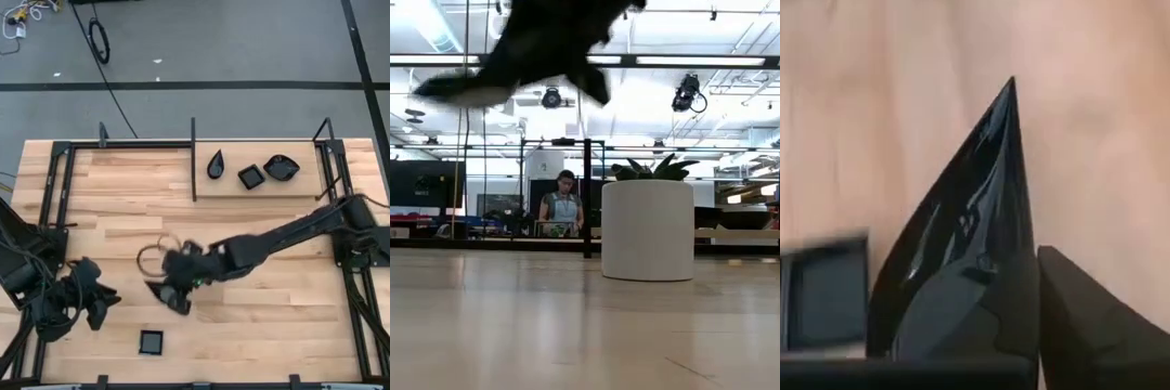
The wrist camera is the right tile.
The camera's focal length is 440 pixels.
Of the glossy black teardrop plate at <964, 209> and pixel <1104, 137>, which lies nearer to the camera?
It's the glossy black teardrop plate at <964, 209>.
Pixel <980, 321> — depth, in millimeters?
68 millimeters.
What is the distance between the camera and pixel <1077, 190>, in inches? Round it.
That's 9 inches.
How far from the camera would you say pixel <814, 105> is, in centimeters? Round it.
Around 30 centimeters.
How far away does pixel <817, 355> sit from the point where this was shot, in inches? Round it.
That's 9 inches.
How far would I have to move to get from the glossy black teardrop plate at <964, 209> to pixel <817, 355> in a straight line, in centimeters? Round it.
~16 centimeters
